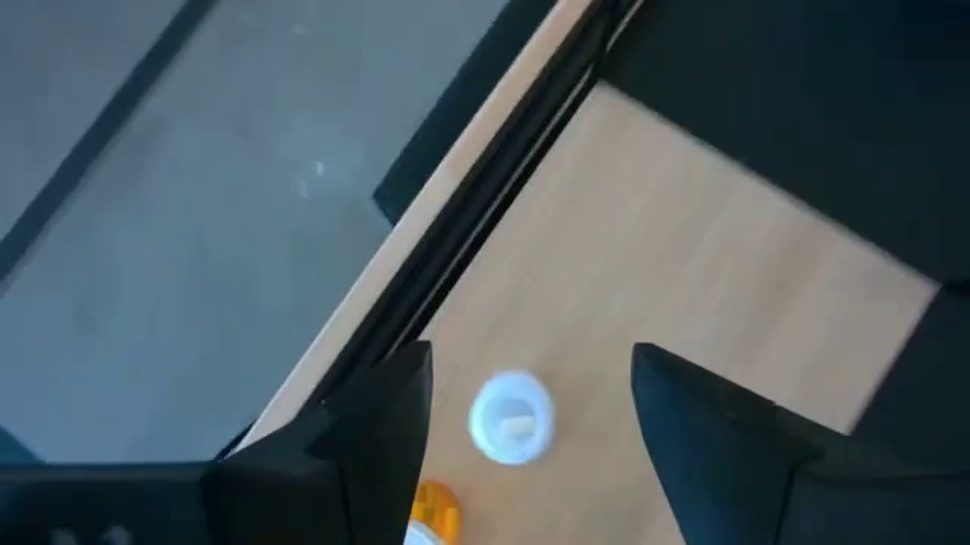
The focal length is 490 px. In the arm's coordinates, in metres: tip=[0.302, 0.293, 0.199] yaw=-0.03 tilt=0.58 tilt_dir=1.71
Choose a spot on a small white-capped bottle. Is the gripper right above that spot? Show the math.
Small white-capped bottle: pixel (510, 417)
Where the gripper would land: (540, 376)
Offset right in the picture ≈ -0.012 m
Offset up in the picture ≈ -0.016 m
Picture right, in the arm's axes = (cos(yaw), sin(yaw)) = (cos(-0.03), sin(-0.03)) = (1.000, -0.030)
Picture up, in the arm's axes = (-sin(yaw), cos(yaw)) = (0.030, 1.000)
Move = offset right * picture right + offset up * picture up = -0.012 * (1.000, -0.030) + (-0.016) * (0.030, 1.000) = (-0.012, -0.016) m
Target = tip + move = (0.302, 0.293) + (-0.012, -0.016) = (0.290, 0.277) m
Distance to move = sqrt((-0.012)^2 + (-0.016)^2) = 0.02000 m
Lined up (within 0.02 m)? 0.02000 >= 0.02, so no
